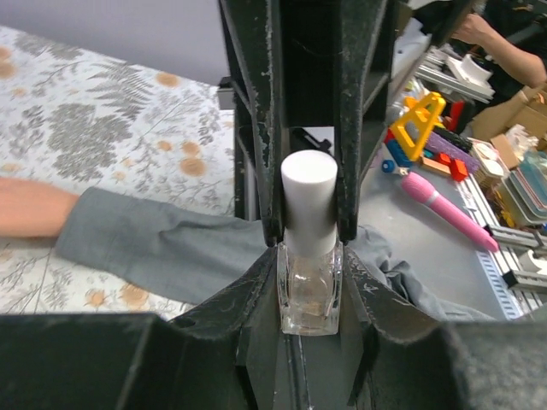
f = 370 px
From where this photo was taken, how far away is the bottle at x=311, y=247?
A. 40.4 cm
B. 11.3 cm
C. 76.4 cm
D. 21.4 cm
B. 11.3 cm
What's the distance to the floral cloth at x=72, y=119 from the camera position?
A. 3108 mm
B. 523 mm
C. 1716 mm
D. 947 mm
B. 523 mm
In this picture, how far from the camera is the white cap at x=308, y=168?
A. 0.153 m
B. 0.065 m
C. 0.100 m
C. 0.100 m
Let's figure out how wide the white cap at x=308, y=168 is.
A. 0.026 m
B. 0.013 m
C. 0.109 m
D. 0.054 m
B. 0.013 m
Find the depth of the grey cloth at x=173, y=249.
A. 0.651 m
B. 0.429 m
B. 0.429 m
